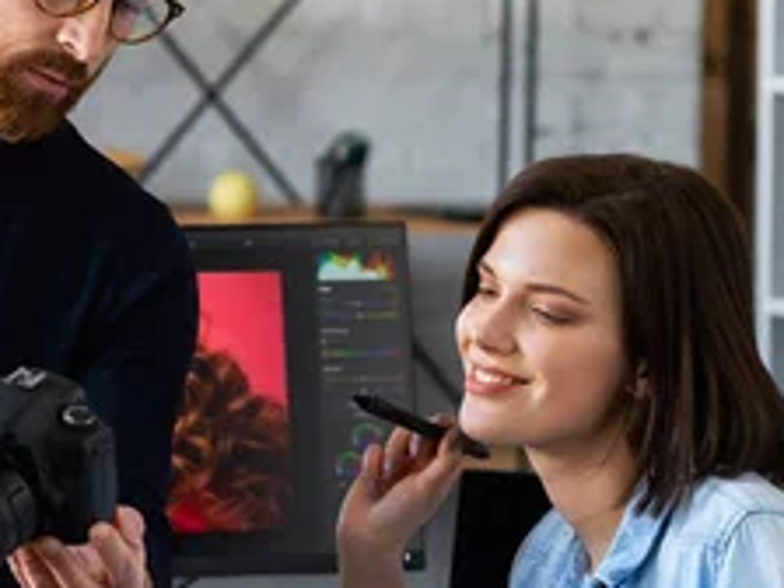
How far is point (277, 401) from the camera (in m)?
3.074
